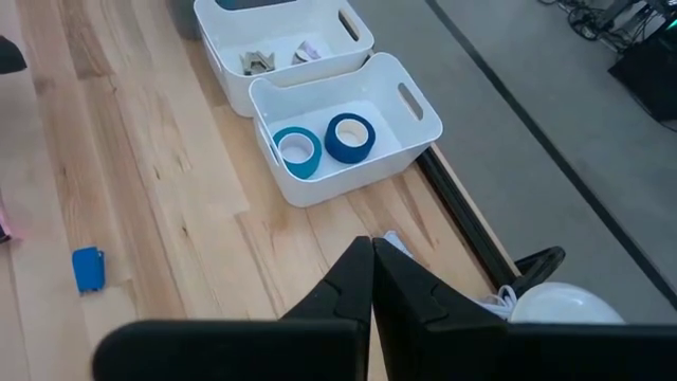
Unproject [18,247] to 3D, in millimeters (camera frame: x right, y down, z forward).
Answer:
(-303, 53, 322)

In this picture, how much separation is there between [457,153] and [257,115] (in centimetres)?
139.4

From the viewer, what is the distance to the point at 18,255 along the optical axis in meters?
0.32

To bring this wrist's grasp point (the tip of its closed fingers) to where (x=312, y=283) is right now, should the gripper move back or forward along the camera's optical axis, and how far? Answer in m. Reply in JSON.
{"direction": "forward", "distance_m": 0.258}

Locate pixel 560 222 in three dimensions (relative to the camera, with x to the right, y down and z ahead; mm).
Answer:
(992, 141, 1541)

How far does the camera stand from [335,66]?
424 millimetres

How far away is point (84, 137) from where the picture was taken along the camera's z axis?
384 millimetres

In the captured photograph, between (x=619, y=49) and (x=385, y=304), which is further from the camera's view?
(x=619, y=49)

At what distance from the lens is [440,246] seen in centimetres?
42.0

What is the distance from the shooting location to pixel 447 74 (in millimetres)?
1857

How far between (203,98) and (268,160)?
0.420ft

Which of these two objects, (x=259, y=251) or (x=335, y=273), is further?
(x=259, y=251)

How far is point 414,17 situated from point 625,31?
58.69 inches

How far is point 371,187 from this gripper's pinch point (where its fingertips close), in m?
0.33

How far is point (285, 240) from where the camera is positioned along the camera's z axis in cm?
38.1

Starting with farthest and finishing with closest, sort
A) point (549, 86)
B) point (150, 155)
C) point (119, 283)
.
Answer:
1. point (549, 86)
2. point (150, 155)
3. point (119, 283)

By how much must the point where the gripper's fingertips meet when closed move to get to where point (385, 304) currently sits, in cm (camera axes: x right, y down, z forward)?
(0.0, 0.8, -2.9)

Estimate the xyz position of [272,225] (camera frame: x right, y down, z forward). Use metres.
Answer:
(-0.076, 0.039, 0.386)

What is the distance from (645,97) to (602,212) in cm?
99.8

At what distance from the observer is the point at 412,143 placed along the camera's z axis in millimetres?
445

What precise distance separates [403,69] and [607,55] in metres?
2.64

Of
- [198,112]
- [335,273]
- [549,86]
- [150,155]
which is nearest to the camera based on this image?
[335,273]

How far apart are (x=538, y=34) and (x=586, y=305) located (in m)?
2.56

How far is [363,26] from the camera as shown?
1.499ft

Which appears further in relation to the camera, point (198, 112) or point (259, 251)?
point (198, 112)

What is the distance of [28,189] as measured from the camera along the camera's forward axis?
1.137 feet

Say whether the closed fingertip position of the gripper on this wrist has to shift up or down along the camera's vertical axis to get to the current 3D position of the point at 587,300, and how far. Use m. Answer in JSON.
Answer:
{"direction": "down", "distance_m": 0.057}
